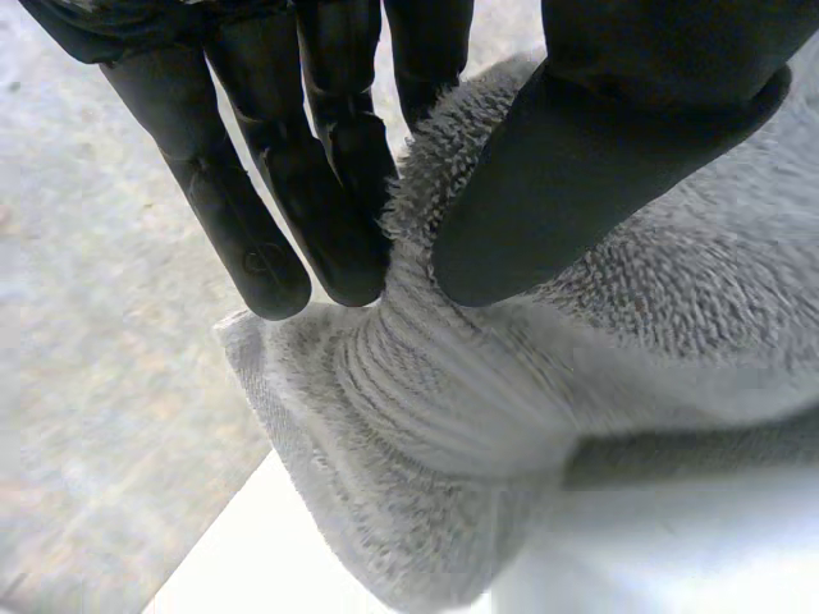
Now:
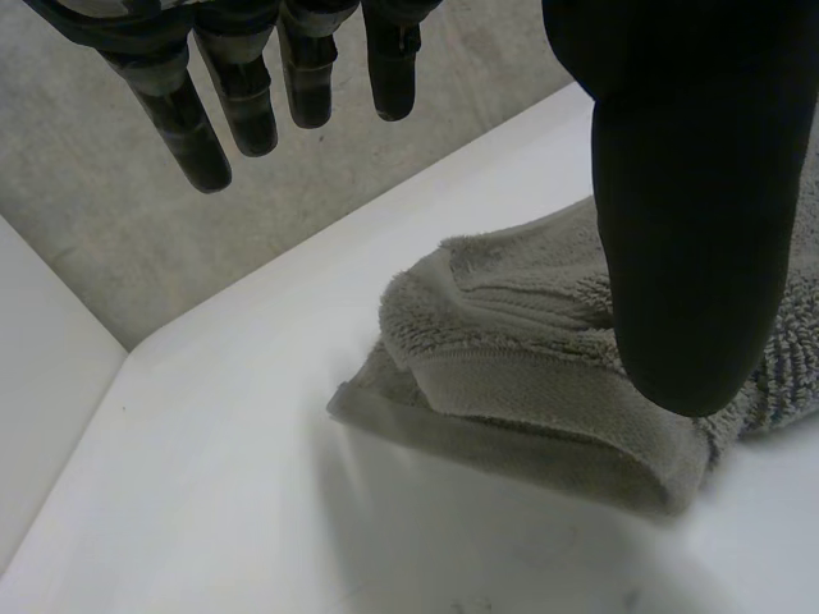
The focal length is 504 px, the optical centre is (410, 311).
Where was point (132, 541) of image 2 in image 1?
out of view
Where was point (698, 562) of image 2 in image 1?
out of view
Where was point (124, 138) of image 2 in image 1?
[53, 445]
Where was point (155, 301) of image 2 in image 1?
[127, 589]
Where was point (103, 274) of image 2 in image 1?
[61, 589]
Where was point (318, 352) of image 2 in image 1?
out of view
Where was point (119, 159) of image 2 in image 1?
[52, 466]
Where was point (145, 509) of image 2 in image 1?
out of view
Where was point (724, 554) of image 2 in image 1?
out of view
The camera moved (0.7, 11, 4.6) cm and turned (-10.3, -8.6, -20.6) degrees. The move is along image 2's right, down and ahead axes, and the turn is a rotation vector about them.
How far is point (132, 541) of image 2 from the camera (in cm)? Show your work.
In image 1: out of view, so can't triangulate
Estimated depth ~ 27.8 cm
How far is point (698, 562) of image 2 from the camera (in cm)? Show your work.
In image 1: out of view, so can't triangulate
Estimated depth ~ 13.0 cm
